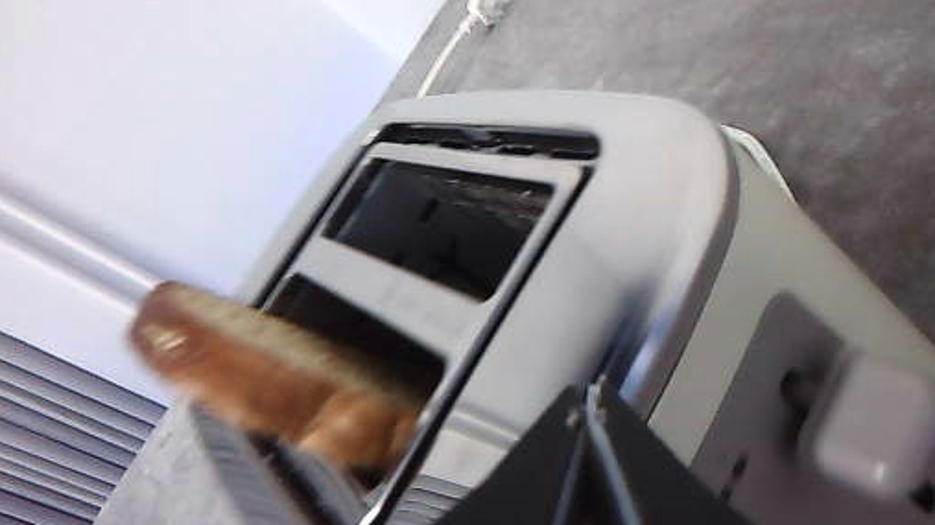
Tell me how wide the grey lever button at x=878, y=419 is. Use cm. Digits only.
2.6

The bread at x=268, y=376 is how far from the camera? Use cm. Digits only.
22.0

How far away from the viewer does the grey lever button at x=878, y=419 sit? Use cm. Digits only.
17.3

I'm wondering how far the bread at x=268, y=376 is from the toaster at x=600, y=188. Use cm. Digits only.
10.2

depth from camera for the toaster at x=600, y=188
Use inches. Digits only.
7.9

